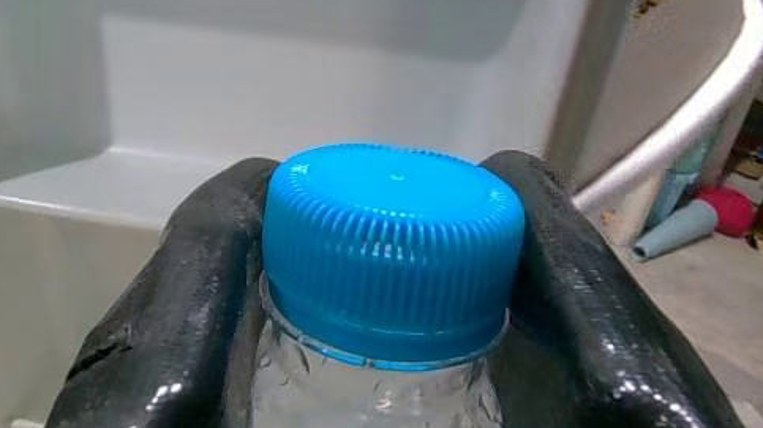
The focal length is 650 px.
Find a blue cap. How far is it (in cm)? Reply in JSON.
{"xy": [394, 244], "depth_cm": 6.5}
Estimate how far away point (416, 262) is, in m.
0.065
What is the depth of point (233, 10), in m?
0.394
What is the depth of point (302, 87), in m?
0.411
